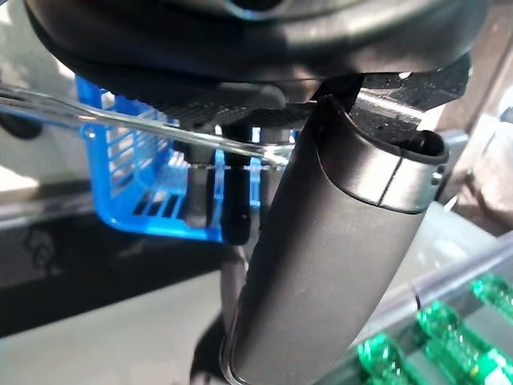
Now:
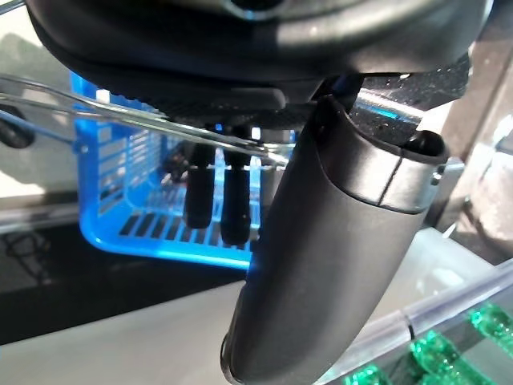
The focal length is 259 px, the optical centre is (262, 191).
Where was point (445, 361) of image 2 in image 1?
[449, 328]
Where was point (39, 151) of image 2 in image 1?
[48, 141]
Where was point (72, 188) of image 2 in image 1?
[83, 177]
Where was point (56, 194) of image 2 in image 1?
[68, 184]
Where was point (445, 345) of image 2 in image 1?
[449, 313]
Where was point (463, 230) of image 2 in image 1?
[464, 202]
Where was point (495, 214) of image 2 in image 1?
[497, 185]
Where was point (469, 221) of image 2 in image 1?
[470, 193]
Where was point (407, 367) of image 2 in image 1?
[412, 334]
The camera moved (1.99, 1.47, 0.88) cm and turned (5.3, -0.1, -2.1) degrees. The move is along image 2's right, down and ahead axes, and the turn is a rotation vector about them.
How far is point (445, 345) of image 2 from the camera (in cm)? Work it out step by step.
In image 1: (449, 313)
Lens distortion: small
With the camera's turn undone = (449, 313) rotated by (-5.3, 0.1, 2.1) degrees = (454, 351)
Parallax in x = 454 − 445 = 9 px, too small to triangulate
Estimated depth ≈ 39.8 cm
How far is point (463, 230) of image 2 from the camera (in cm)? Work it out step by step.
In image 1: (464, 202)
Lens distortion: small
With the camera's turn undone = (464, 202) rotated by (-5.3, 0.1, 2.1) degrees = (466, 234)
Parallax in y = 234 − 230 = 4 px, too small to triangulate
Estimated depth ≈ 106.4 cm
